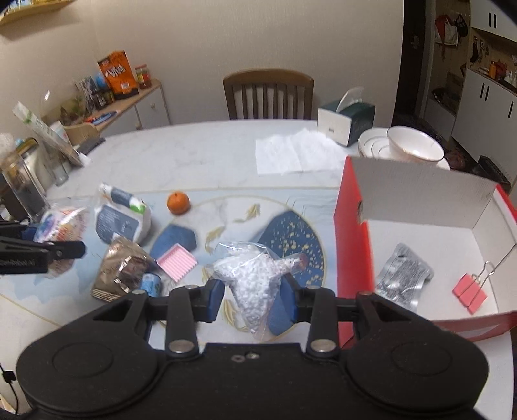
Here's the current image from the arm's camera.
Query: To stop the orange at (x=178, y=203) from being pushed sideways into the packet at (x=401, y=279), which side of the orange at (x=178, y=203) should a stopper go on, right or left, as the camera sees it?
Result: Right.
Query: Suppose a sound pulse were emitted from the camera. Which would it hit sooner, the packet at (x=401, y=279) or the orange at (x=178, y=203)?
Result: The packet.
